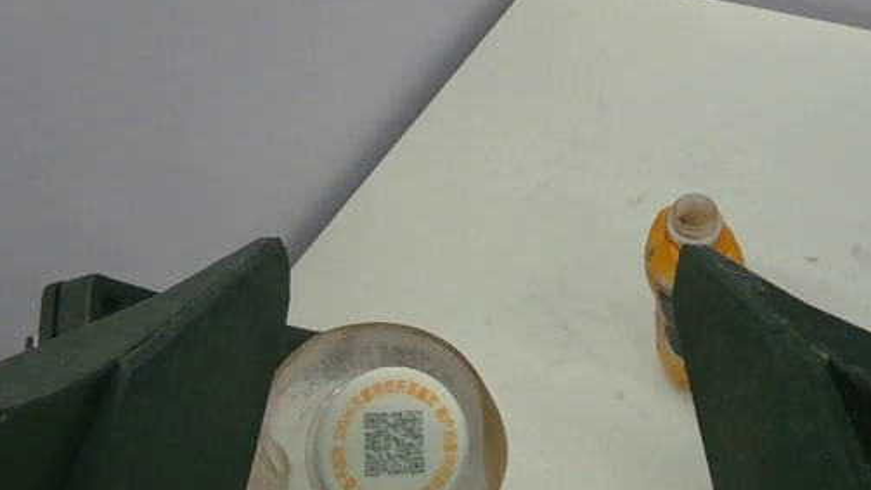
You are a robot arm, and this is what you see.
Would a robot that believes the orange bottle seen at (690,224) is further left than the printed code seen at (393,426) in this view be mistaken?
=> yes
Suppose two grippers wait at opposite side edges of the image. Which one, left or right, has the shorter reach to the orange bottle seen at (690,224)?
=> right
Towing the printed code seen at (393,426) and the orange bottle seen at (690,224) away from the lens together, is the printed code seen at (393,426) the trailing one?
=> yes
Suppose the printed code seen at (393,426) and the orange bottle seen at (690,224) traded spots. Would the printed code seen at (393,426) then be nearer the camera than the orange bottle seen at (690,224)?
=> no
